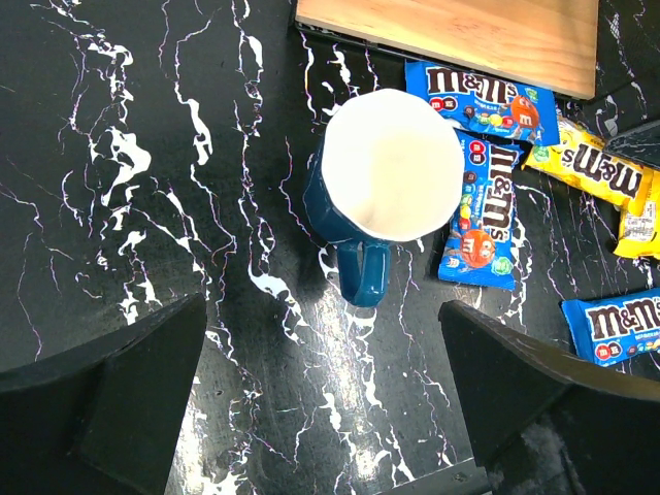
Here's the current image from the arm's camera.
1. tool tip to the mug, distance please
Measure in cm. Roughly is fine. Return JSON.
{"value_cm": 10}
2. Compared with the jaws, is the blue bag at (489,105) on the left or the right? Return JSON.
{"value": "right"}
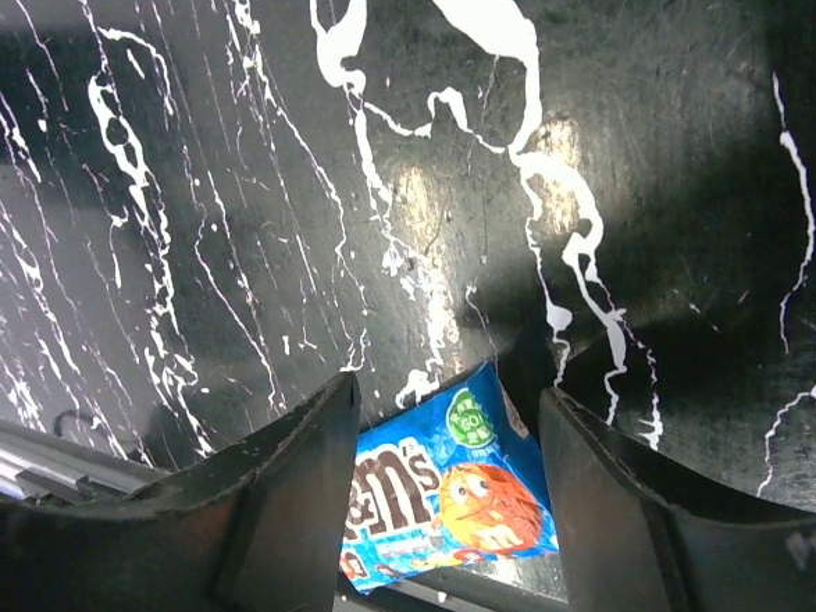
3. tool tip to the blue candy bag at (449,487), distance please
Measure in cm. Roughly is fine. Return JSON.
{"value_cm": 3}
